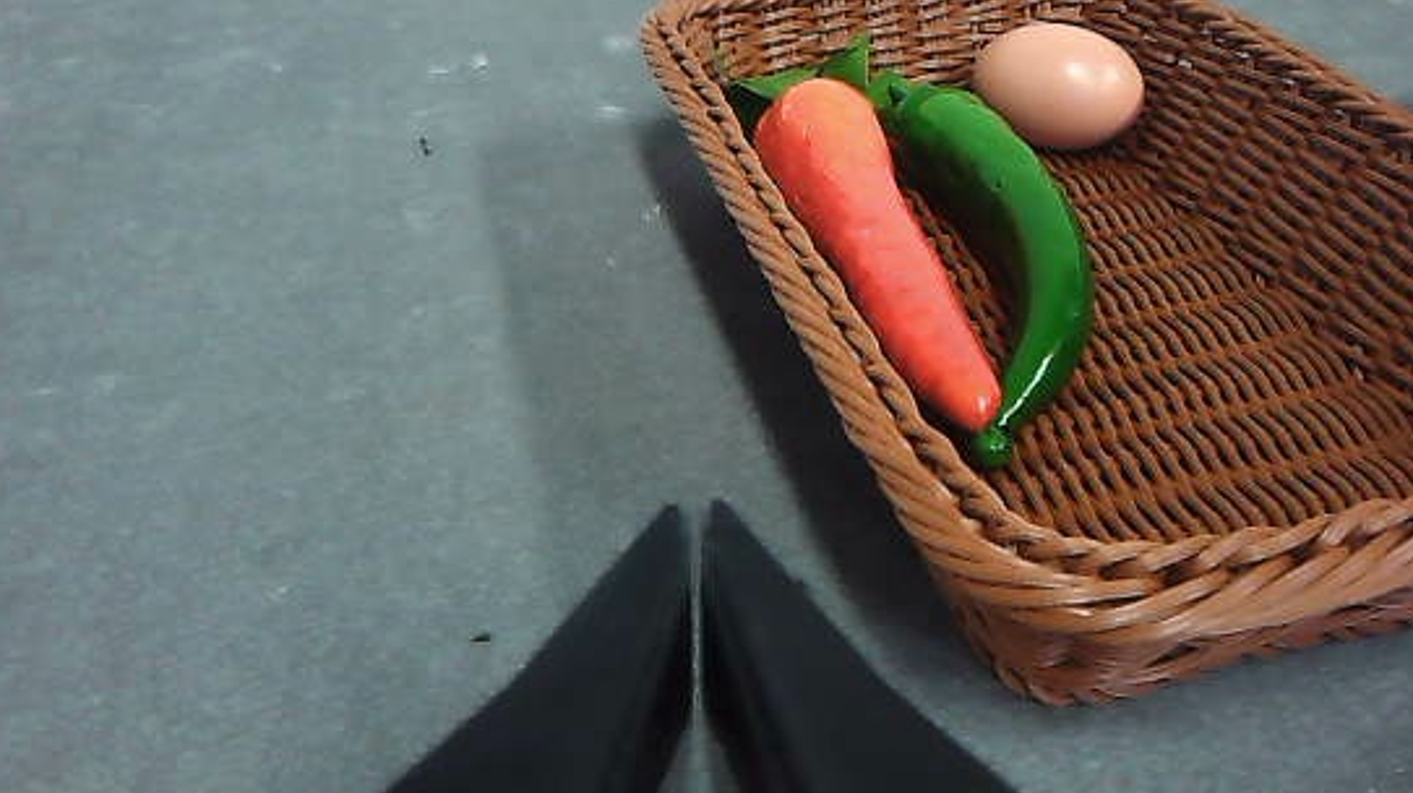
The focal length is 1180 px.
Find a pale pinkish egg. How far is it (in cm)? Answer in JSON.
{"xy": [1057, 84], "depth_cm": 41.2}
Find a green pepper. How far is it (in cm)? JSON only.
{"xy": [1015, 220], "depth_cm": 34.1}
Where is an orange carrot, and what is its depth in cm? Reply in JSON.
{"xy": [879, 241], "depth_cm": 32.1}
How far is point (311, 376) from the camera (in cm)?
34.9
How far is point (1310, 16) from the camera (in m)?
0.573
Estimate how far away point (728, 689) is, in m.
0.098
